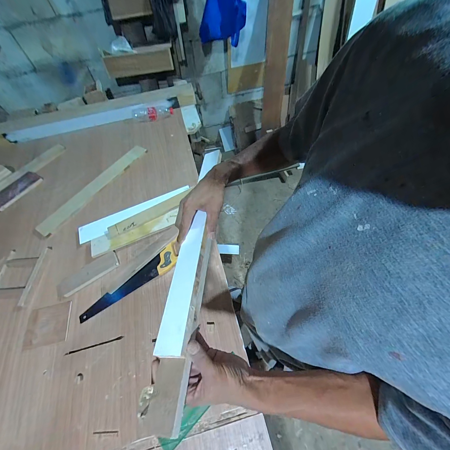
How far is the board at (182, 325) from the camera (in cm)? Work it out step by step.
Edges: (198, 210), (158, 438)
True span ~ 38.7 cm
Span in the image = sqrt((198 - 158)**2 + (438 - 210)**2) = 231 px
Focal length ~ 210 px
Depth = focal length * true span / span in the image = 210 * 38.7 / 231 = 35.2 cm
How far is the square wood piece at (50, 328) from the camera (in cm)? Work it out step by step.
Edges: (70, 301), (23, 350)
True span ~ 21.3 cm
Span in the image = sqrt((70 - 23)**2 + (350 - 301)**2) = 68 px
Depth = focal length * true span / span in the image = 210 * 21.3 / 68 = 65.8 cm
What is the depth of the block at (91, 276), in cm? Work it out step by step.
Edges: (57, 293), (117, 256)
True span ~ 24.4 cm
Span in the image = sqrt((117 - 57)**2 + (293 - 256)**2) = 70 px
Depth = focal length * true span / span in the image = 210 * 24.4 / 70 = 73.2 cm
